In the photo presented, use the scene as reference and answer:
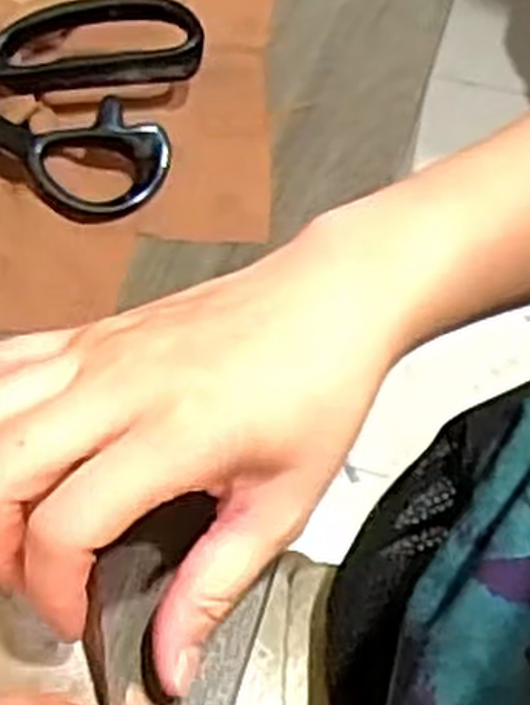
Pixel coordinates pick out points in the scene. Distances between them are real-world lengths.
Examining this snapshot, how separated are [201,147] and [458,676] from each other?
229mm

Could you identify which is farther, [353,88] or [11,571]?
[353,88]

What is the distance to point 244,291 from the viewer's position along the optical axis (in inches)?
13.02

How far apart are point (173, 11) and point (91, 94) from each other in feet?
0.158

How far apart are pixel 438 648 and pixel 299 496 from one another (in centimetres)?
6.0

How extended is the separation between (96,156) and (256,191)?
6.6 centimetres

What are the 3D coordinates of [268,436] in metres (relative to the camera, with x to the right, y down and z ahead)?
(0.001, 0.023, 0.297)

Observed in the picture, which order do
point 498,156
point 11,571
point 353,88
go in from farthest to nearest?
point 353,88, point 498,156, point 11,571

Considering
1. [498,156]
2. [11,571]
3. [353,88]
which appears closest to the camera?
[11,571]

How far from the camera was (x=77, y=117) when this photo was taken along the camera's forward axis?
44.9 centimetres

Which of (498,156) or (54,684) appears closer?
(54,684)

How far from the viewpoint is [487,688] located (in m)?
0.317

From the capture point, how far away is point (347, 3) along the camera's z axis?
1.614 ft

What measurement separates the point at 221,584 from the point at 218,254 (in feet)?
0.468

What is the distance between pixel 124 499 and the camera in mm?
278

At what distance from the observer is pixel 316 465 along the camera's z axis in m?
0.314

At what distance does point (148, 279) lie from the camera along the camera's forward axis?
16.06 inches

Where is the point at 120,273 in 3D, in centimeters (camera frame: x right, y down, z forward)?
(-5.5, -3.0, 40.7)

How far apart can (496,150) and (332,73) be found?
0.126m

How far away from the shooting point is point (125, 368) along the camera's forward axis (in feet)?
0.967

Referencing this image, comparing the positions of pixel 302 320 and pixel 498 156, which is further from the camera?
pixel 498 156

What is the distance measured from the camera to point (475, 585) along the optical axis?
321 millimetres

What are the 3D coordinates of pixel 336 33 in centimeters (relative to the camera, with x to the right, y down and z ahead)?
(3.1, -14.3, 48.2)
